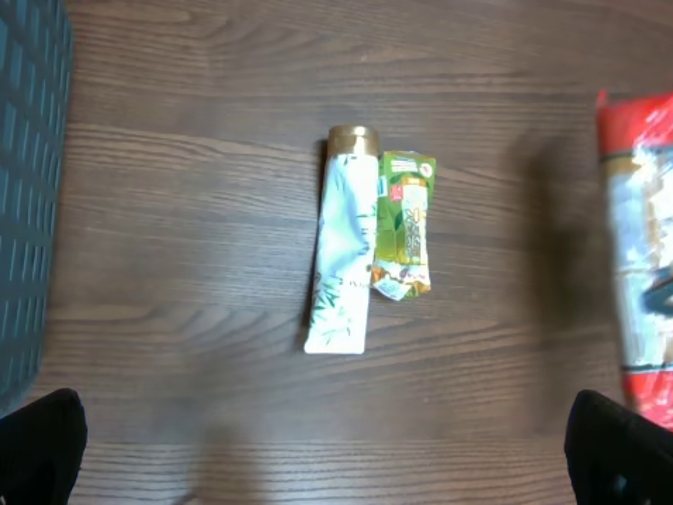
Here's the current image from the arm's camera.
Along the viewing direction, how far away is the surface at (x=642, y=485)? 70 millimeters
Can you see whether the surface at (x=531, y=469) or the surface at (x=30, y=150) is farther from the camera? the surface at (x=531, y=469)
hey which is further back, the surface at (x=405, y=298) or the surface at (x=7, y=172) the surface at (x=405, y=298)
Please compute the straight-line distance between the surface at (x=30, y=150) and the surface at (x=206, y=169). 161 millimeters
